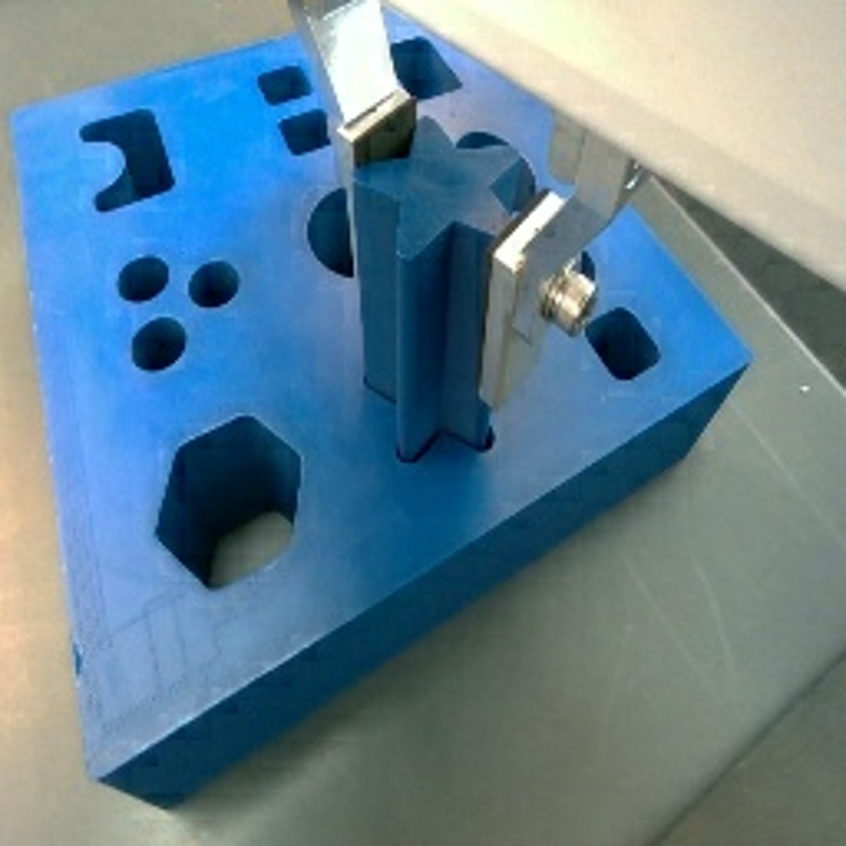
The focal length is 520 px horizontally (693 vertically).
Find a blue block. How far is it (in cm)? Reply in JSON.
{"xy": [203, 368], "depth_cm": 17.4}
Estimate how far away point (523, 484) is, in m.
0.16
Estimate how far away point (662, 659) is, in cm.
18.8
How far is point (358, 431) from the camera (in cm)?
16.6
